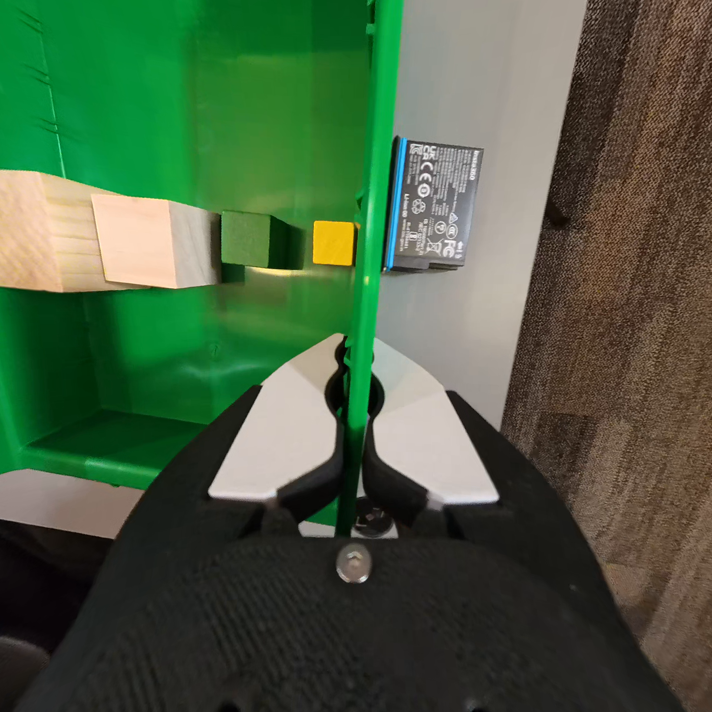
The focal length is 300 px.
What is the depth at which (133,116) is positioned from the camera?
6.37 inches

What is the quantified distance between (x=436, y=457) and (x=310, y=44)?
0.195 meters

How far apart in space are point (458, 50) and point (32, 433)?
305 millimetres

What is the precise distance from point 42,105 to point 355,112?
17.0 cm

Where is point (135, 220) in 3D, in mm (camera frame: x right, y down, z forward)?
(-99, -61, 134)

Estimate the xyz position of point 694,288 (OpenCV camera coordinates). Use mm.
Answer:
(845, -169, 746)

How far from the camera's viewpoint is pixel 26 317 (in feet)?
0.543

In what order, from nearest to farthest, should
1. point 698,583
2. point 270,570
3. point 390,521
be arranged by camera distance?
point 270,570, point 390,521, point 698,583

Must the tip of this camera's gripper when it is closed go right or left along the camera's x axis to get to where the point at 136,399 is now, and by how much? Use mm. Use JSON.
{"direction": "left", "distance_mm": 151}

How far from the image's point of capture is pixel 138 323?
19.1cm

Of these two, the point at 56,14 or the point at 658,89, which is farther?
the point at 658,89

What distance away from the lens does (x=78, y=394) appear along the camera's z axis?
0.641ft

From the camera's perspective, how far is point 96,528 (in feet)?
0.840

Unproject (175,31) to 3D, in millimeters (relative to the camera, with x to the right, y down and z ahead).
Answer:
(-91, -163, 150)

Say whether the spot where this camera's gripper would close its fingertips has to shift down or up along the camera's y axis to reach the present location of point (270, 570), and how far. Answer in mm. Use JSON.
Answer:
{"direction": "down", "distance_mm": 42}

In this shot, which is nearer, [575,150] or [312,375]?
[312,375]

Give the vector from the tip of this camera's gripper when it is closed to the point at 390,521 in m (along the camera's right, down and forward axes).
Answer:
(0.025, 0.125, 0.067)

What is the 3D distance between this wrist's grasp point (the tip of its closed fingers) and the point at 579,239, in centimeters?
87.8

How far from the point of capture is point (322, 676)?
3.9 centimetres

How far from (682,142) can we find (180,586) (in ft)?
3.669

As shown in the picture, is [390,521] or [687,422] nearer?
[390,521]

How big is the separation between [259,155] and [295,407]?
0.476ft

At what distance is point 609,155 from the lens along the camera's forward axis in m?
0.700

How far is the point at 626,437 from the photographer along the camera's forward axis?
0.869 metres

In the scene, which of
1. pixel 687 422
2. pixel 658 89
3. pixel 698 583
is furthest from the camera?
pixel 698 583

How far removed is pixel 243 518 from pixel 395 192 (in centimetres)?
13.6

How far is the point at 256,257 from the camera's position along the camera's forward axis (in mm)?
146
